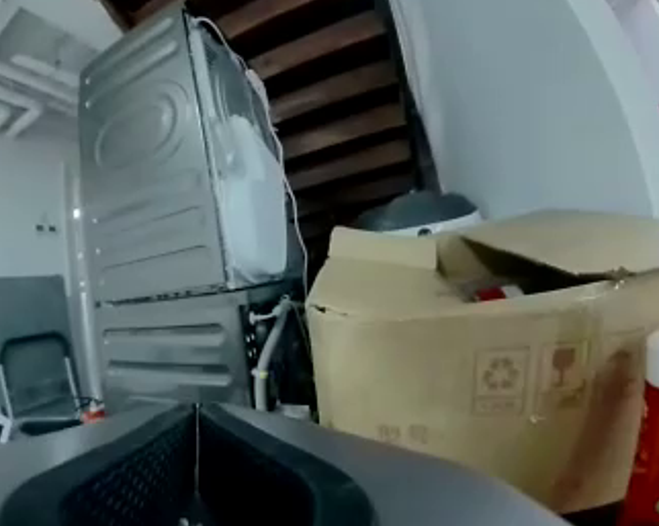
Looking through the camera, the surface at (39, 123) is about 1557 mm away.
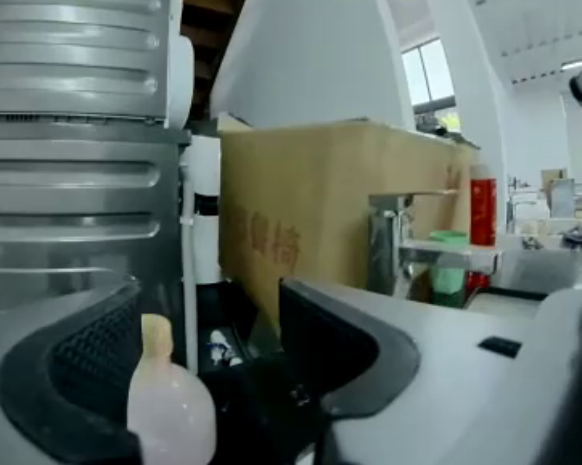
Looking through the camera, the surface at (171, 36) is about 343 mm away.
